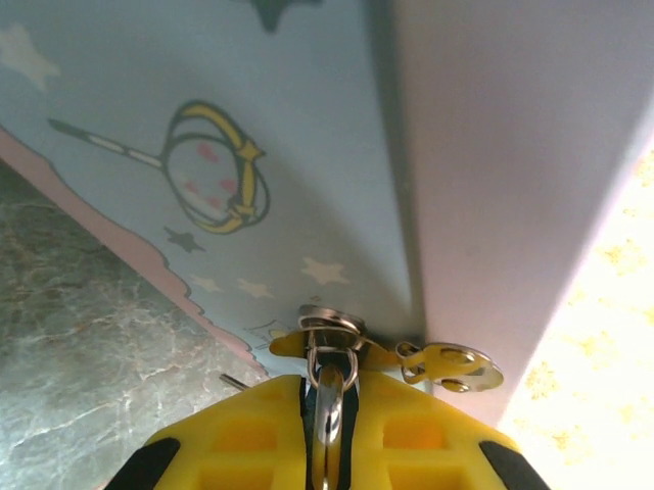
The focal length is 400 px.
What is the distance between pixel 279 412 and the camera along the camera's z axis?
7.1 centimetres

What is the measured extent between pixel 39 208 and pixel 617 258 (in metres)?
0.713

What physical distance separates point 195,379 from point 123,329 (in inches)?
1.67

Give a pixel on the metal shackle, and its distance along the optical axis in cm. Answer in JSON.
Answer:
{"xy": [328, 394], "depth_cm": 6.8}

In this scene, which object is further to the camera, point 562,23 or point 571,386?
point 571,386

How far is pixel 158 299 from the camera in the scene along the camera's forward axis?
0.391 ft

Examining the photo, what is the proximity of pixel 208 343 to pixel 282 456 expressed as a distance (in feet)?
0.307

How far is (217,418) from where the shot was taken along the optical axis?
70 millimetres

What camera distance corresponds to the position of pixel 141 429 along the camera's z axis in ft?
0.415

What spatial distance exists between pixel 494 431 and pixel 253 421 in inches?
1.59

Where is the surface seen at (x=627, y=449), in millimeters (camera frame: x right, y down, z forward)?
(414, 276, 540)

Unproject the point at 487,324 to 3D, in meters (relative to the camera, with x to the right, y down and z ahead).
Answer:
(0.028, 0.013, 0.067)

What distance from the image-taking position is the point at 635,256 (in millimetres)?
583

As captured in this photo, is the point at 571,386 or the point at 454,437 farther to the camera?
the point at 571,386

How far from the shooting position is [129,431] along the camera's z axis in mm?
122

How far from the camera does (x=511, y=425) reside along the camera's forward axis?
0.593 meters

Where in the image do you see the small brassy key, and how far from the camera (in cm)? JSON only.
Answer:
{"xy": [451, 366], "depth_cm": 7.6}

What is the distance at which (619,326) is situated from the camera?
1.884ft
